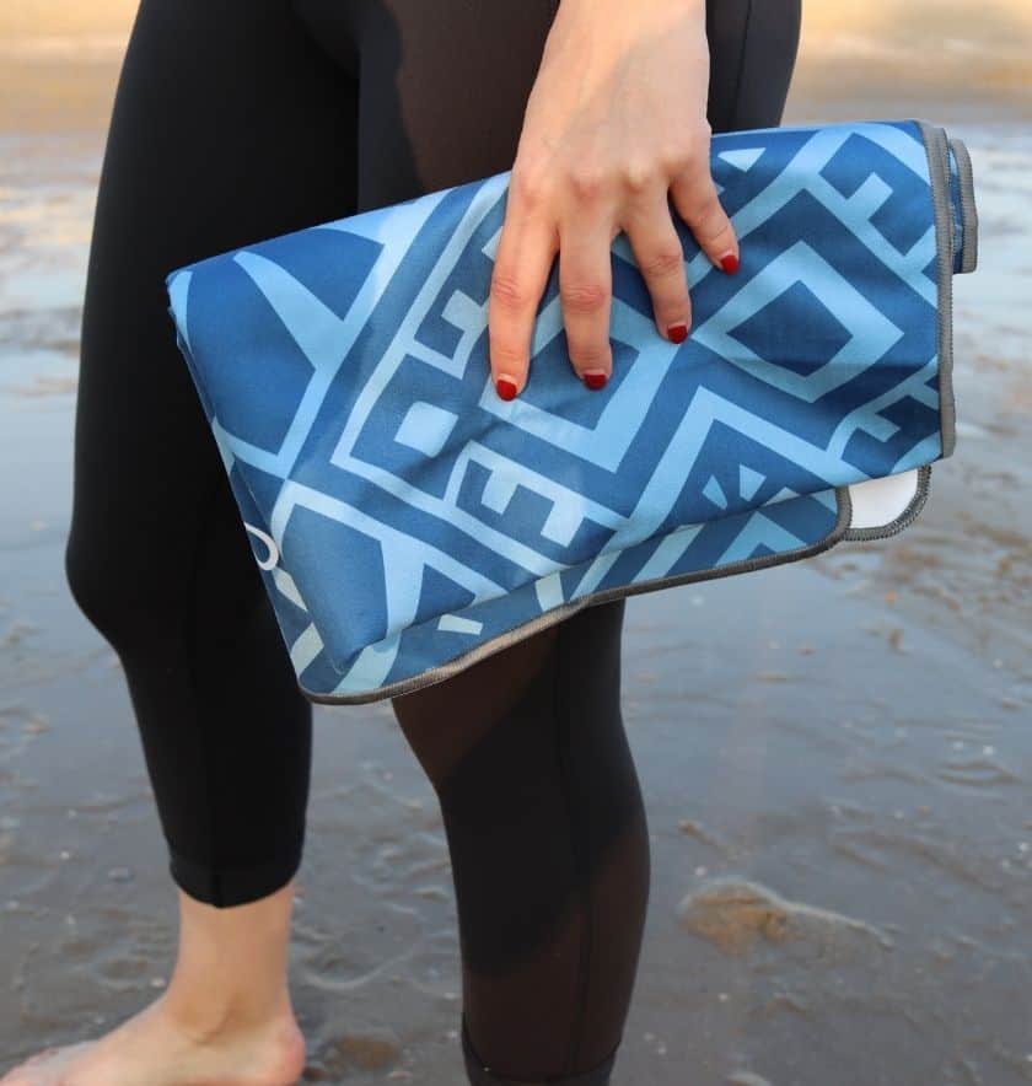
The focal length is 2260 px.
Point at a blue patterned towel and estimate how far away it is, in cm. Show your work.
Position in the image: (571, 464)
Opposite edges: (240, 495), (971, 268)
Size in pixels = √((971 - 240)² + (495 - 268)²) = 765 px
Physical size ≈ 30.5 cm
Distance = focal length · physical size / size in pixels = 2260 · 30.5 / 765 = 90.1 cm
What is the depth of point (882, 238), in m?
0.911
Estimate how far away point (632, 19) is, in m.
0.846
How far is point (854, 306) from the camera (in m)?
0.911
